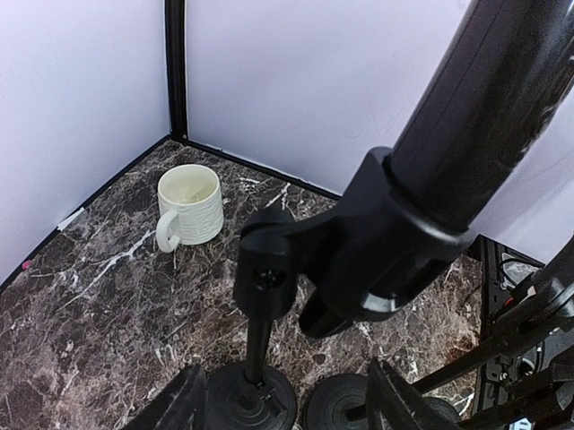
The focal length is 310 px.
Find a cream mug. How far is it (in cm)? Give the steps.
Location: (190, 187)
Opposite edges: (189, 164), (189, 245)
Span in pixels = 245 − 164 = 81 px
Real span ≈ 12.4 cm
Depth = focal length × real span / span in pixels = 310 × 12.4 / 81 = 47.5 cm
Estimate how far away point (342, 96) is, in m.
0.509
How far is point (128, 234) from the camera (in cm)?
45.6
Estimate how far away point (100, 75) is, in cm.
43.2
